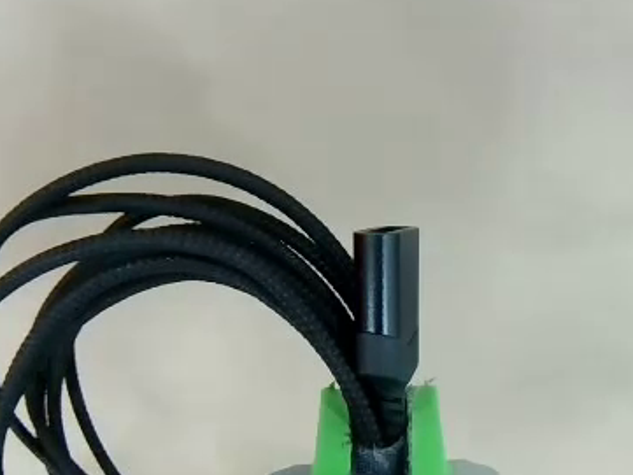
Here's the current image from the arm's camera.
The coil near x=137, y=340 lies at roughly 15 inches from the camera.
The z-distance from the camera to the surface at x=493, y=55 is 13 inches.
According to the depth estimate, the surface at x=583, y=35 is 12 inches from the camera.
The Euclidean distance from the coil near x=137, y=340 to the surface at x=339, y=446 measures 11 inches.
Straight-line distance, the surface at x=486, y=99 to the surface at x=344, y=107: 3 inches.
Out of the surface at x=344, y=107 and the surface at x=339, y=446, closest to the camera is the surface at x=339, y=446.
